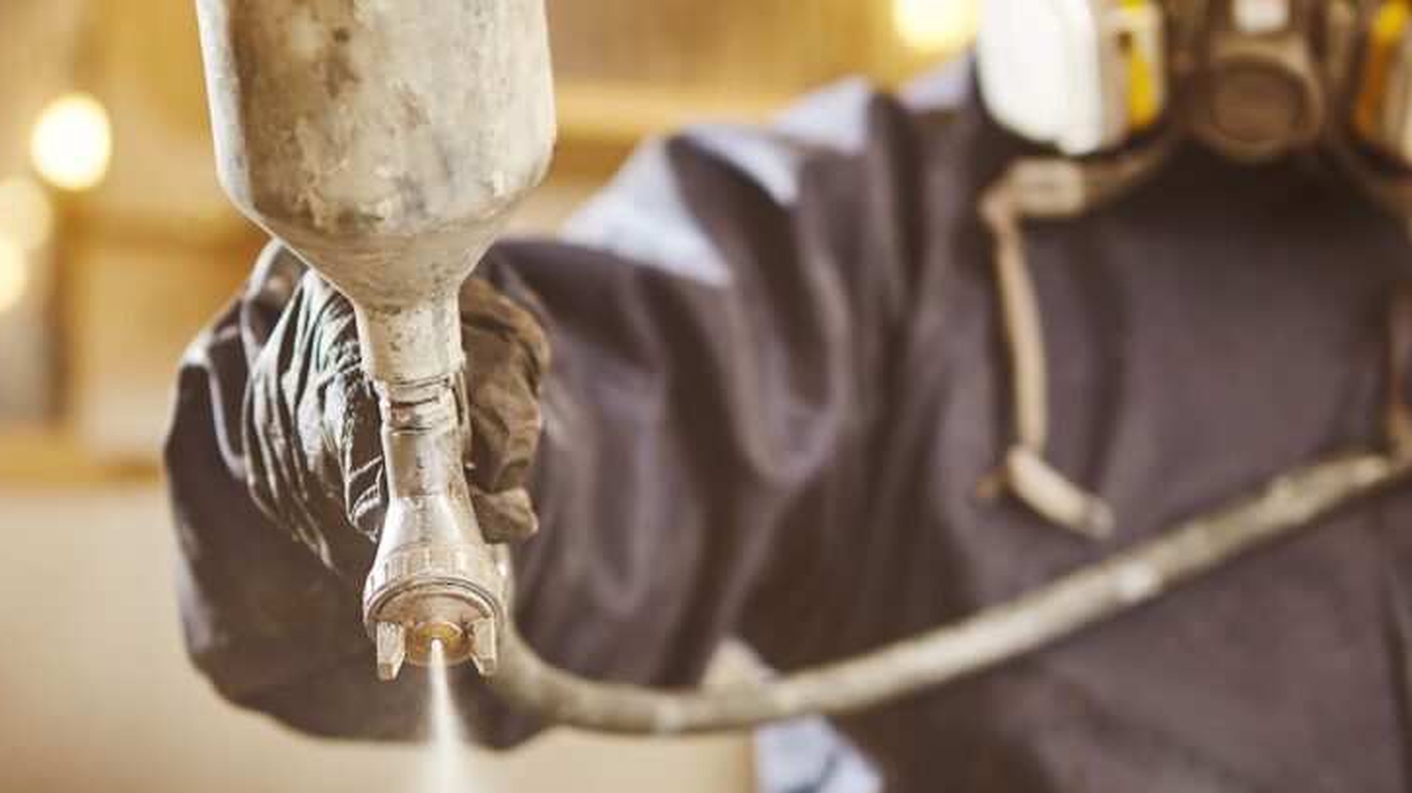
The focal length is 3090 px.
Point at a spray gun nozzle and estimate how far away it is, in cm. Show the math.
Location: (432, 545)
Endpoints: (421, 385), (440, 659)
Size in pixels = sqrt((440 - 421)^2 + (659 - 385)^2) = 275 px
True size: about 7.4 cm
Depth = focal length * true size / size in pixels = 3090 * 7.4 / 275 = 83.1 cm
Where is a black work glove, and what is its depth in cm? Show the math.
Location: (345, 424)
Endpoints: (242, 444), (535, 397)
Size in pixels = sqrt((535 - 242)^2 + (444 - 397)^2) = 297 px
True size: about 8.7 cm
Depth = focal length * true size / size in pixels = 3090 * 8.7 / 297 = 90.5 cm
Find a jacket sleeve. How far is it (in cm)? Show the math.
Location: (631, 430)
Endpoints: (212, 681), (913, 228)
Size in pixels = sqrt((913 - 212)^2 + (681 - 228)^2) = 835 px
True size: about 30.7 cm
Depth = focal length * true size / size in pixels = 3090 * 30.7 / 835 = 113.6 cm
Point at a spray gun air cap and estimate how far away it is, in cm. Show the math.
Location: (436, 611)
Endpoints: (374, 644), (500, 580)
Size in pixels = sqrt((500 - 374)^2 + (644 - 580)^2) = 141 px
True size: about 3.8 cm
Depth = focal length * true size / size in pixels = 3090 * 3.8 / 141 = 83.3 cm
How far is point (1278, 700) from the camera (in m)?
1.197
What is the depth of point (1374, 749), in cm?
119.2
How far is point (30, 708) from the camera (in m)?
1.665
